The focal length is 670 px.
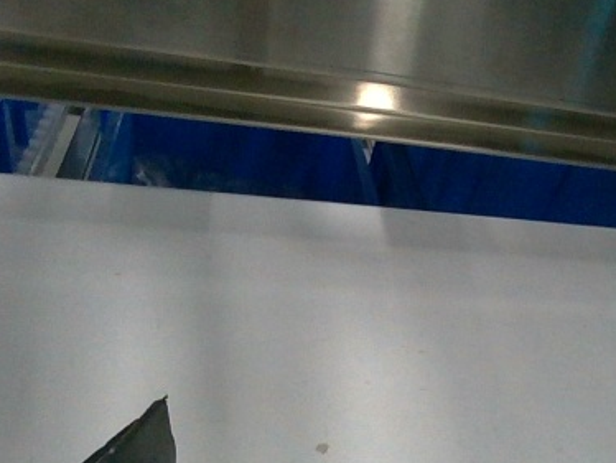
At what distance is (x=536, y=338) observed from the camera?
1.246 ft

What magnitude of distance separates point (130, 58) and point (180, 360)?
14.5 centimetres

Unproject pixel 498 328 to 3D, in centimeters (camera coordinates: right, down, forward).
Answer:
(11.3, 5.8, 38.2)

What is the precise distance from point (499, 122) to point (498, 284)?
0.107 m

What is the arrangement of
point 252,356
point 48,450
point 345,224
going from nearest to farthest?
point 48,450
point 252,356
point 345,224

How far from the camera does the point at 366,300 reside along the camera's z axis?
0.382m

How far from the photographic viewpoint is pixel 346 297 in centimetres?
38.2

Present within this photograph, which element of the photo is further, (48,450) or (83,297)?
(83,297)

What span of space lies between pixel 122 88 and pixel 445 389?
0.724 feet

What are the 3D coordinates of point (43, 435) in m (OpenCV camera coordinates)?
(-0.115, 0.090, 0.297)

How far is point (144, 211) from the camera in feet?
1.335

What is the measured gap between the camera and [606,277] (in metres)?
0.430

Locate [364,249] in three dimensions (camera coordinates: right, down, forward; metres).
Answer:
(0.036, 0.012, 0.412)

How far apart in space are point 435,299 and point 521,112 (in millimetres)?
117

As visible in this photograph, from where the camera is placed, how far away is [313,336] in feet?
1.170

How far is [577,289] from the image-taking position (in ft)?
1.368

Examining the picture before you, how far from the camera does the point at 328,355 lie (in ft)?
1.147

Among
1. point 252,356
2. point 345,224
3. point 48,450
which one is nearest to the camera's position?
point 48,450

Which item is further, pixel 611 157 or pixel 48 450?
pixel 611 157

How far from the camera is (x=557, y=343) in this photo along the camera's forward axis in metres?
0.380

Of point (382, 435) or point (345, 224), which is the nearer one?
point (382, 435)

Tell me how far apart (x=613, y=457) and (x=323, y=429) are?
155 mm

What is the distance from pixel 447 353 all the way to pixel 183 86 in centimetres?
19.5
